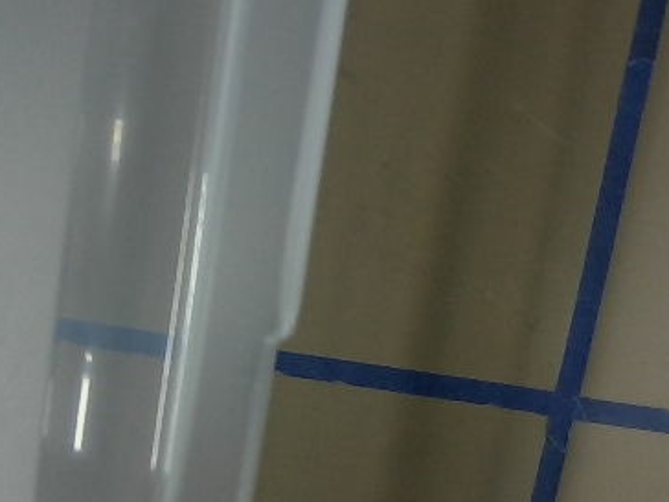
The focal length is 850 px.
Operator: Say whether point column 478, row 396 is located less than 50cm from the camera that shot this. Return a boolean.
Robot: True
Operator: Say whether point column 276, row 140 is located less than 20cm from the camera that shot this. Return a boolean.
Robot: False
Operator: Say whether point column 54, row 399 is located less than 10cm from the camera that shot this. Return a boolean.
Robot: False
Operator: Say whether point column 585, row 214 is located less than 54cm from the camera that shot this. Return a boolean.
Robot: True
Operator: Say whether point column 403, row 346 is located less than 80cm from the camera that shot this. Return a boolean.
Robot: True
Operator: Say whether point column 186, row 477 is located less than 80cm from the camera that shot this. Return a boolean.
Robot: True
